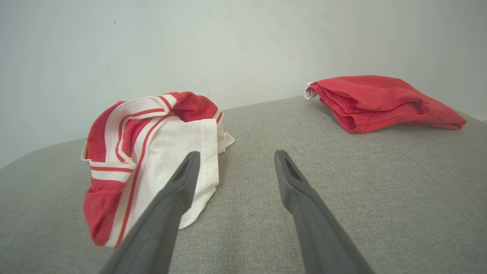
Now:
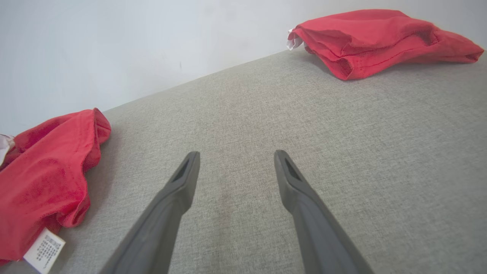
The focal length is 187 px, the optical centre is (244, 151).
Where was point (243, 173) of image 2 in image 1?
[265, 198]
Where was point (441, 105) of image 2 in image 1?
[425, 164]
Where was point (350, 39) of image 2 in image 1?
[356, 102]
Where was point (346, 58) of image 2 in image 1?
[352, 116]
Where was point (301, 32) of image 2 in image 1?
[317, 88]
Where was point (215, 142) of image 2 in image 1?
[242, 170]
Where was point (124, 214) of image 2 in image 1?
hidden
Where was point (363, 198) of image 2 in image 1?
[356, 228]
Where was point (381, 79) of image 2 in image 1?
[380, 136]
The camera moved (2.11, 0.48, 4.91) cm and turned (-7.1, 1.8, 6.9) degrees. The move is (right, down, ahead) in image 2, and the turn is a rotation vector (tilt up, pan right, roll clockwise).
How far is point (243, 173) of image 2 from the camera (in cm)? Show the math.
In image 1: (265, 198)
Lens distortion: small
Corrected for the turn = (265, 198) rotated by (7.1, -1.8, -6.9) degrees = (263, 172)
Parallax in x = 263 - 243 = 20 px
Pixels from centre = 263 - 244 = 19 px
Depth = (focal length × move right - pixels from centre × move ahead) / parallax = (187 × 2.11 - 19 × 4.91) / 20 = (394.57 - 93.29) / 20 = 301.28 / 20 = 15.1 cm
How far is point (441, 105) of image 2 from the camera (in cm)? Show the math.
In image 1: (425, 164)
Lens distortion: too large to triangulate
Depth by eye ≈ 15.2 cm
